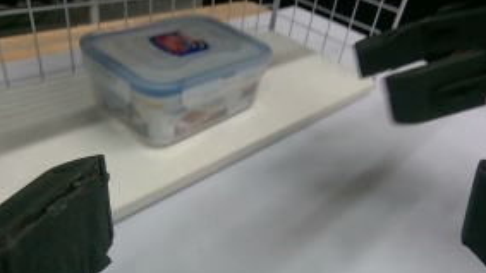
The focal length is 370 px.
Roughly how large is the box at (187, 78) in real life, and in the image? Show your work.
Physical size ≈ 12.8 cm
Endpoints: (94, 96), (266, 63)
Size in the image = √((266 − 94)² + (96 − 63)²) = 175 px
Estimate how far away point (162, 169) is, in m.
0.245
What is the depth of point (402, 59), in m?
0.232
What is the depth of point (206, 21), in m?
0.316
